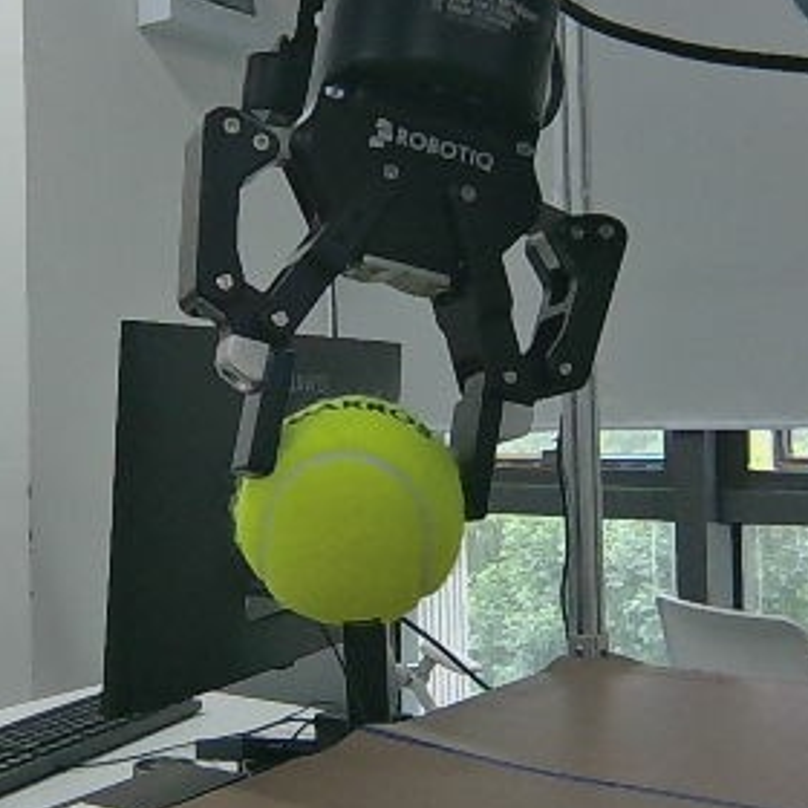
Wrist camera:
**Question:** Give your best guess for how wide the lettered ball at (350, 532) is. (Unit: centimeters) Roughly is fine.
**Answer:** Approximately 6 centimeters

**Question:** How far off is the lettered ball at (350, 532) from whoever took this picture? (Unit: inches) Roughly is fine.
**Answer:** Approximately 14 inches

